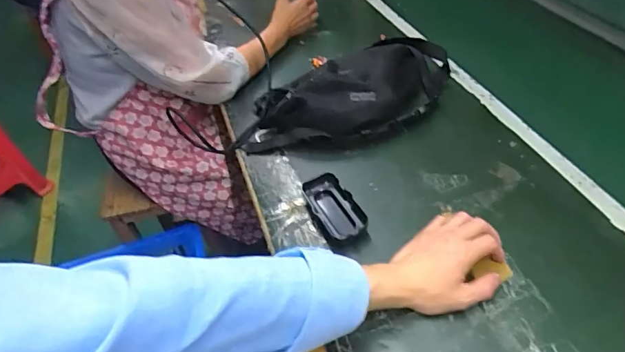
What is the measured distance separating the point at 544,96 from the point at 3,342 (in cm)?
111.6

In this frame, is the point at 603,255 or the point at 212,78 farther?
the point at 212,78

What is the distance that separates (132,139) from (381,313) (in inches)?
21.52

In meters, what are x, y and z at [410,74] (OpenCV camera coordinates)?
(0.159, -0.164, 0.697)

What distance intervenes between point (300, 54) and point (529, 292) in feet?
1.951

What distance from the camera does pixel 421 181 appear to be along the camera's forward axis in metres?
0.612

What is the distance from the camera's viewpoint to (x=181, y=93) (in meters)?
0.750

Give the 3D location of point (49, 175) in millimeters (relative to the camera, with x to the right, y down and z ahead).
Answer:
(-940, -4, 1667)

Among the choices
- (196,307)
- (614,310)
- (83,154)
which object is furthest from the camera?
(83,154)

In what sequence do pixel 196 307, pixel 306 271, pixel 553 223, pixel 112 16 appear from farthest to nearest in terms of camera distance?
pixel 112 16 > pixel 553 223 > pixel 306 271 > pixel 196 307

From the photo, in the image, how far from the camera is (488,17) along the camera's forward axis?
43.63 inches

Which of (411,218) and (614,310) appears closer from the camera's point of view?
(614,310)

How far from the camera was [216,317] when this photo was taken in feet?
1.095

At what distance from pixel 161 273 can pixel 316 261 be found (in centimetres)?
15.0

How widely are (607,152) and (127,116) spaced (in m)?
1.011

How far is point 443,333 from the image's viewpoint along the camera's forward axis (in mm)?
472

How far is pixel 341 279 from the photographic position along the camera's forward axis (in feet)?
1.364

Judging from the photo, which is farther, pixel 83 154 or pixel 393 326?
pixel 83 154

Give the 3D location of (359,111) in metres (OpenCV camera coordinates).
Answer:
(0.073, -0.100, 0.680)

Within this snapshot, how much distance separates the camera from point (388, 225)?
0.602 m

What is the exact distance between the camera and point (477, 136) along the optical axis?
65.9 centimetres

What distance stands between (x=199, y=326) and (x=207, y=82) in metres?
0.490

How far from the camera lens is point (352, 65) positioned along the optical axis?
72.2 centimetres
